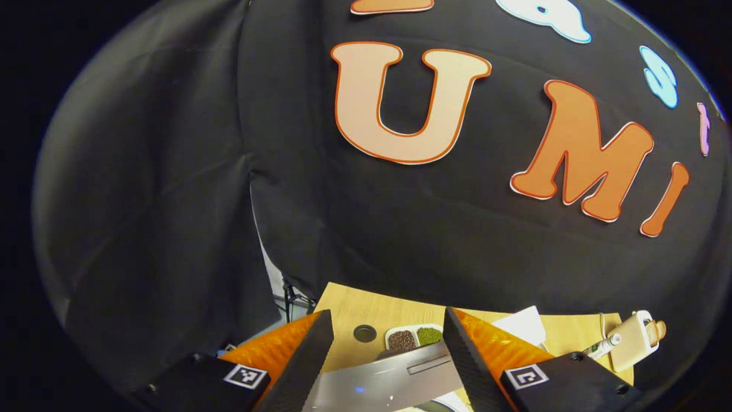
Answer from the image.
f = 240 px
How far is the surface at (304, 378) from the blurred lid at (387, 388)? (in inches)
2.8 in
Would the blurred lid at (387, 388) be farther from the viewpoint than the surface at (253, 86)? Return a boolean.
false
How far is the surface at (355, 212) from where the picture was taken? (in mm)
637 mm
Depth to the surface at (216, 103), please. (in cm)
47.2 cm
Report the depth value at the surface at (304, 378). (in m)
0.085 m
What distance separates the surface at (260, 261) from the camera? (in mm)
823 mm
